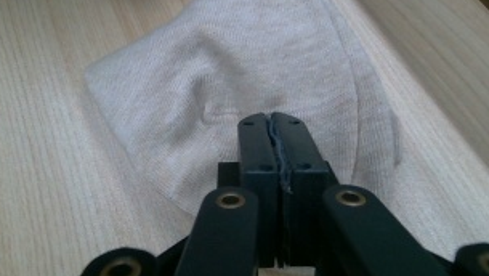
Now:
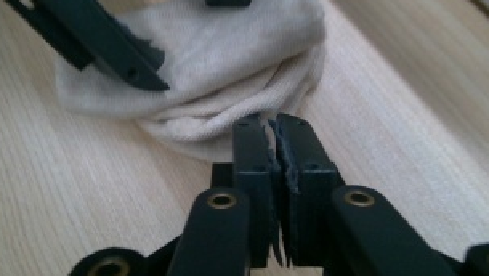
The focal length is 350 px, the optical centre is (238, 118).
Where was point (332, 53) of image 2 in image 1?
[407, 127]
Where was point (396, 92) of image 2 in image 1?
[478, 180]
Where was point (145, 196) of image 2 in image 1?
hidden
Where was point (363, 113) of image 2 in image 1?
[439, 200]
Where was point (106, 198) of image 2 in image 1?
hidden
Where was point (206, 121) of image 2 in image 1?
moved
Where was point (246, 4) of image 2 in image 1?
moved
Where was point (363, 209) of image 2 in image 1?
on the gripper
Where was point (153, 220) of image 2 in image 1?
out of view
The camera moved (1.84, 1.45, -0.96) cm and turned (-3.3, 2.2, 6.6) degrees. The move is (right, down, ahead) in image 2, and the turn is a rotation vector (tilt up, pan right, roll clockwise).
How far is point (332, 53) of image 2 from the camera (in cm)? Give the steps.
Match in image 1: (407, 127)
Lens distortion: small
With the camera's turn undone = (407, 127) rotated by (3.3, -2.2, -6.6) degrees = (390, 88)
Shift in x = 390 - 332 = 58 px
Pixels from centre = 390 - 238 = 152 px
Depth = (focal length * move right - pixels from centre * move ahead) / shift = (350 * 1.84 - 152 * (-0.96)) / 58 = (644 - (-145.92)) / 58 = 789.92 / 58 = 13.6 cm
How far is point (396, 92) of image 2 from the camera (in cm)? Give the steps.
Match in image 1: (478, 180)
Lens distortion: small
With the camera's turn undone = (478, 180) rotated by (3.3, -2.2, -6.6) degrees = (462, 132)
Shift in x = 462 - 396 = 66 px
Pixels from centre = 462 - 238 = 224 px
Depth = (focal length * move right - pixels from centre * move ahead) / shift = (350 * 1.84 - 224 * (-0.96)) / 66 = (644 - (-215.04)) / 66 = 859.04 / 66 = 13.0 cm
